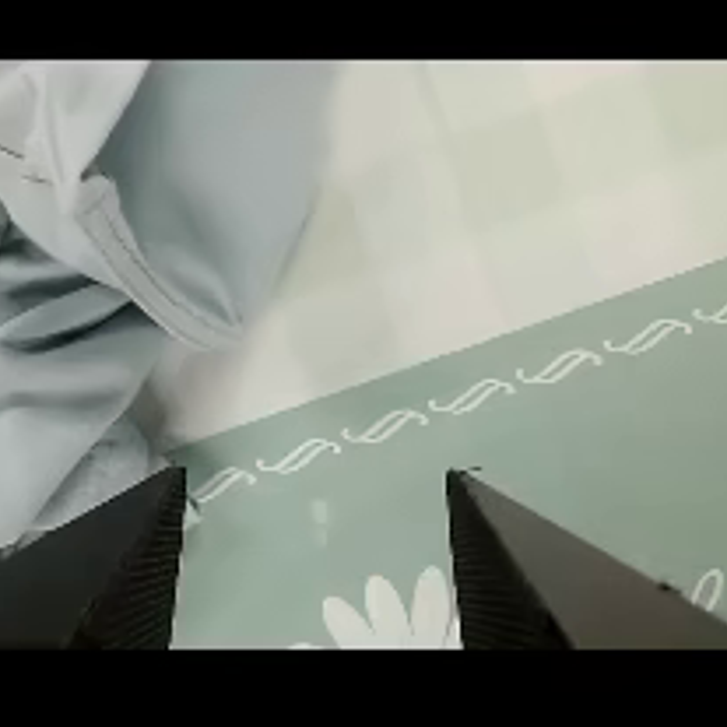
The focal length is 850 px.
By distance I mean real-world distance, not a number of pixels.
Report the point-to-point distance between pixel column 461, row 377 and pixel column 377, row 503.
5.9 cm
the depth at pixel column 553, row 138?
32.6 cm
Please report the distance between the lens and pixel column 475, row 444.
32.8 cm
